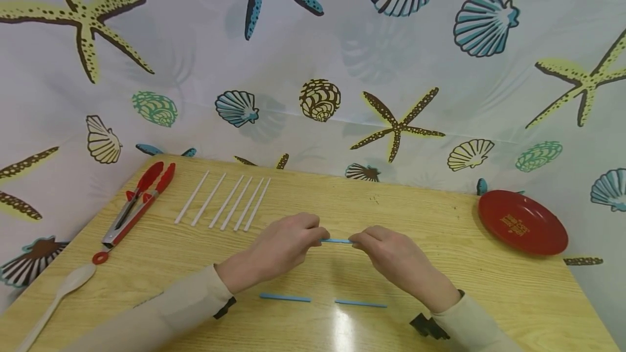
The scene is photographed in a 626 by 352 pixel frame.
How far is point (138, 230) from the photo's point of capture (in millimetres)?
510

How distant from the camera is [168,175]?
1.937 feet

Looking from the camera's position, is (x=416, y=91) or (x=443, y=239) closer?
(x=416, y=91)

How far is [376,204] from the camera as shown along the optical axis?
626 millimetres

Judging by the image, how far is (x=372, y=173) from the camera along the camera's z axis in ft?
2.182

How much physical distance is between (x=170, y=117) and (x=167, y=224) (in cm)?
26.0

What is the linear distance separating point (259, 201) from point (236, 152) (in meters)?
0.161

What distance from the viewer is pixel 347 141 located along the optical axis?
59.8 cm

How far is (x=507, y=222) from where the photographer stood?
0.637 meters

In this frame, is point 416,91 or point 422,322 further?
point 416,91

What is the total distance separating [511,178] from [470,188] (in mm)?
94

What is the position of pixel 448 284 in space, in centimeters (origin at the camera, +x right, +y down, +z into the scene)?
(16.2, 16.7, 35.5)

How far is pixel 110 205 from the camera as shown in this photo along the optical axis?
1.764 feet

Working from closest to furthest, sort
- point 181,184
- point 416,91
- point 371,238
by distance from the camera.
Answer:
point 371,238
point 416,91
point 181,184

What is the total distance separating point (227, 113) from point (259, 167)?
17.5cm

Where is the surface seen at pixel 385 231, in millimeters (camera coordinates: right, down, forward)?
(84, 97, 397)

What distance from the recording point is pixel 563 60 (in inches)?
17.07

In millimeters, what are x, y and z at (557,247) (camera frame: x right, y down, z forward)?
(525, 187, 601)

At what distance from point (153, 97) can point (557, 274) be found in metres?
0.940

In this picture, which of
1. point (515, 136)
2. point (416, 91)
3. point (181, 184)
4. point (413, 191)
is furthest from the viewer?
point (413, 191)

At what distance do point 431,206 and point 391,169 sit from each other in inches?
5.54

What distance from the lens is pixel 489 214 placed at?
2.115 feet
